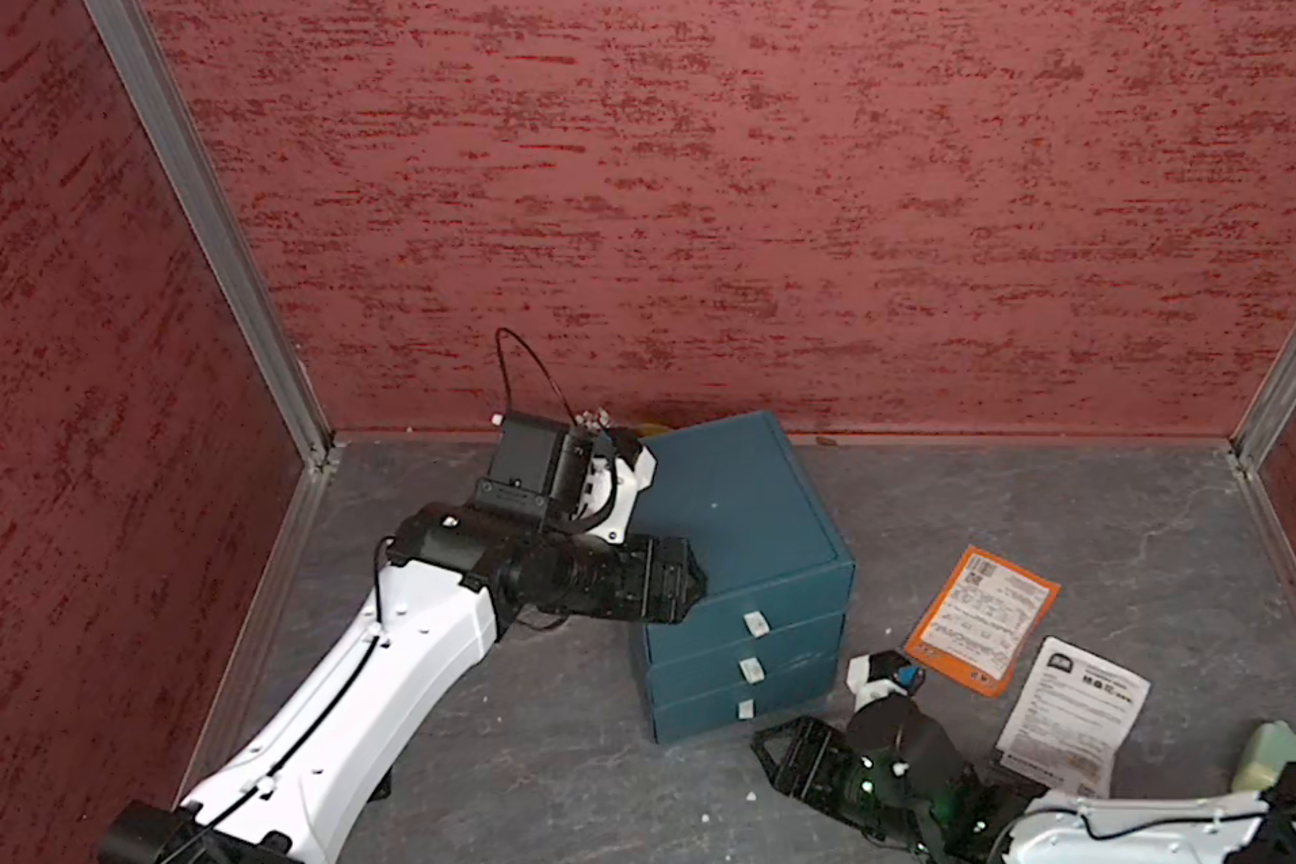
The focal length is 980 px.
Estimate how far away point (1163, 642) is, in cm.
105.5
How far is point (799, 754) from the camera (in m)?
0.801
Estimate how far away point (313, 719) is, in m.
0.480
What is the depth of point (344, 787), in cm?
47.2
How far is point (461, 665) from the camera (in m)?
0.557
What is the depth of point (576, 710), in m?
0.997
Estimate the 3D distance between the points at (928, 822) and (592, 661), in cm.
44.8
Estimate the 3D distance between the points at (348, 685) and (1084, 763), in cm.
71.9
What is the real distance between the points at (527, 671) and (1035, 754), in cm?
52.3
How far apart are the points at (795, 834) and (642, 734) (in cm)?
18.1
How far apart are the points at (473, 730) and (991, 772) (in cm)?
51.3
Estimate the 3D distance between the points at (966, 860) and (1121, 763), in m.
0.359
